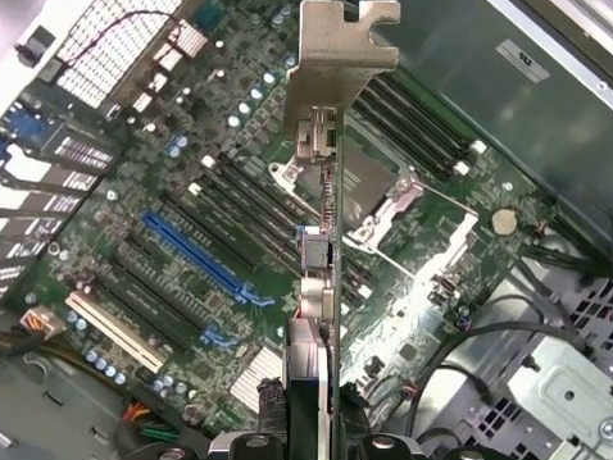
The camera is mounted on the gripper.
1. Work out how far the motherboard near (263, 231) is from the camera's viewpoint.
approximately 14.9 inches
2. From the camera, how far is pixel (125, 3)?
approximately 10.9 inches
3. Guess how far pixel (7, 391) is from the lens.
approximately 11.5 inches
